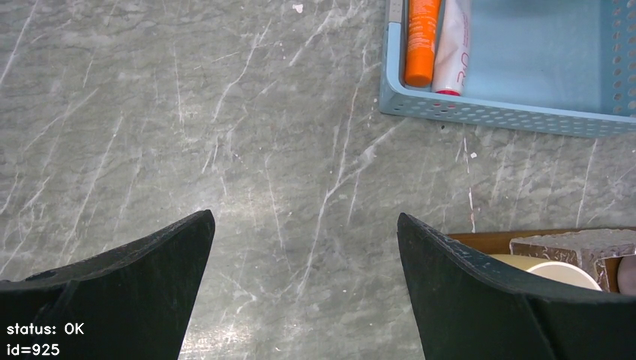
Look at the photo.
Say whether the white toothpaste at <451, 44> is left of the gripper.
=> Nope.
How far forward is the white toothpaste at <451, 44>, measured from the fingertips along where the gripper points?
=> Around 25.0 cm to go.
